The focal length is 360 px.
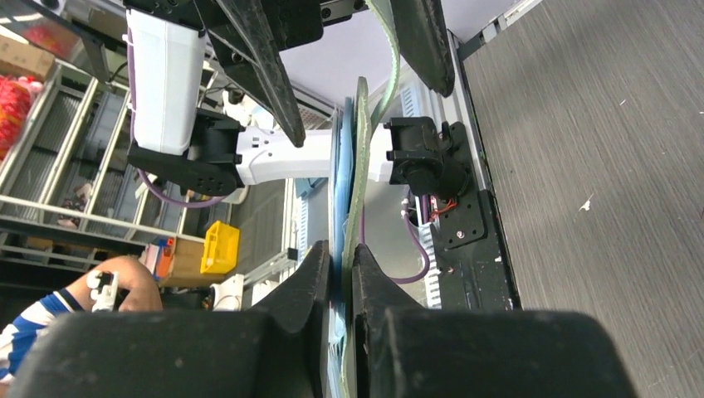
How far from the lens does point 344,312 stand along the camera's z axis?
0.117 m

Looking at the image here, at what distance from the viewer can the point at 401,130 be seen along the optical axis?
0.463 metres

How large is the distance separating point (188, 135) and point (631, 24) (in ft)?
1.699

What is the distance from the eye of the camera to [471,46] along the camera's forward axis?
625 millimetres

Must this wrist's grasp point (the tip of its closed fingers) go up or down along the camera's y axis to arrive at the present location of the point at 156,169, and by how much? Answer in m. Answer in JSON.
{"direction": "up", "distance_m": 0.057}

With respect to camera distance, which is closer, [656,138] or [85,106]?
[656,138]

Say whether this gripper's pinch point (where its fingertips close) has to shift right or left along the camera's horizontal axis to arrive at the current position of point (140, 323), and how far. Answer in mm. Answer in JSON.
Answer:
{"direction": "left", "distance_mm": 16}

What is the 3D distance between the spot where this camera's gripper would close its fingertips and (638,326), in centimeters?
34.2

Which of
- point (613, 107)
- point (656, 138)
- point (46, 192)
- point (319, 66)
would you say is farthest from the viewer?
point (46, 192)

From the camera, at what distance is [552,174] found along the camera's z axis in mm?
434

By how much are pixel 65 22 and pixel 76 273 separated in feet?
15.239

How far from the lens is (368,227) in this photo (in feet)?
2.259

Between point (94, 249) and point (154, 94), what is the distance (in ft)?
14.645

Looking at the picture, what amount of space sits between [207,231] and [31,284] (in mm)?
2136

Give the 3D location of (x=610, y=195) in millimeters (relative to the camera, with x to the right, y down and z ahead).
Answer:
(279, -9, 377)

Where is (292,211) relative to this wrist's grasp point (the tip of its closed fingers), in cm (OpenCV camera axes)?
(-14.2, 0.4, 80.3)

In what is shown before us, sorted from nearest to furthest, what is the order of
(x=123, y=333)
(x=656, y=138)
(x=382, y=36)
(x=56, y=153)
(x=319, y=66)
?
1. (x=123, y=333)
2. (x=656, y=138)
3. (x=382, y=36)
4. (x=319, y=66)
5. (x=56, y=153)

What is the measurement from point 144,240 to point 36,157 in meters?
1.180

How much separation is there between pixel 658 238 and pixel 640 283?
4.6 cm

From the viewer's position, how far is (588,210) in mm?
391

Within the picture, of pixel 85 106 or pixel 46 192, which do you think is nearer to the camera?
pixel 46 192

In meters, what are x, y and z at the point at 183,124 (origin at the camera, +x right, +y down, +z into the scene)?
(-0.171, -0.082, 0.372)

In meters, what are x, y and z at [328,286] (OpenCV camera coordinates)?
(-0.006, 0.024, 0.106)

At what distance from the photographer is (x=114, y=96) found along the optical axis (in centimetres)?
377.9

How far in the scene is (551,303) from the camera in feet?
1.293

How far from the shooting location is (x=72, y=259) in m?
3.855

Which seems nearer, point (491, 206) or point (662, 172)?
point (662, 172)
